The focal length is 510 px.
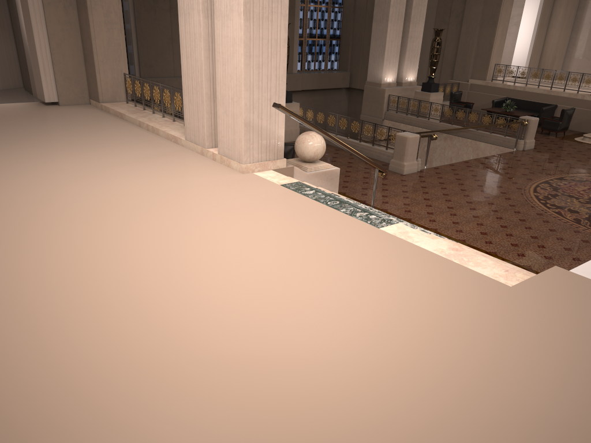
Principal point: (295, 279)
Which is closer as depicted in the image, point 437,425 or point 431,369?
point 437,425

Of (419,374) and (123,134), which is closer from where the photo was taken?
(419,374)

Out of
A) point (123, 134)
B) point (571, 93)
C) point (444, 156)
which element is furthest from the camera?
point (571, 93)

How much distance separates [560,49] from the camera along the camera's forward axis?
69.8 ft

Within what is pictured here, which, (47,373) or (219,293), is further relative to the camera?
(219,293)

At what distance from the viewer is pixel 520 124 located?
13.2 metres

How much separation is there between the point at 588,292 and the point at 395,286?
167cm

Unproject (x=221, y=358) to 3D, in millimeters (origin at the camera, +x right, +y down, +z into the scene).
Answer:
(-479, 508, 3284)

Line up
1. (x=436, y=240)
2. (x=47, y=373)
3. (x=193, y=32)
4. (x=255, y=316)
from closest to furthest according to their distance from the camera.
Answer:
(x=47, y=373), (x=255, y=316), (x=436, y=240), (x=193, y=32)

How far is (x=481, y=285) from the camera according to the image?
4.37 metres

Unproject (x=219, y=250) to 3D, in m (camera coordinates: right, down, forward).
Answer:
(-0.71, -0.27, 4.77)

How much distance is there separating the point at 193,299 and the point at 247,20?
160 inches

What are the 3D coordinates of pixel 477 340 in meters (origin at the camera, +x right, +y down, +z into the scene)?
(1.29, 0.43, 3.60)

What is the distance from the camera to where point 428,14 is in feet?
66.5

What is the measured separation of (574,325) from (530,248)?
13.6 feet

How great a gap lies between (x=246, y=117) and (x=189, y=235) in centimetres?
247

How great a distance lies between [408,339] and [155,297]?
1.94 m

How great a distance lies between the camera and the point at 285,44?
264 inches

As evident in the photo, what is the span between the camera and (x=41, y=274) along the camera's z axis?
4199mm

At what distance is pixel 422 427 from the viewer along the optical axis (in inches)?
111

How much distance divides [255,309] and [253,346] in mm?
484

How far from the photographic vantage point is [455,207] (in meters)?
9.17

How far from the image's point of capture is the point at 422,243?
513cm
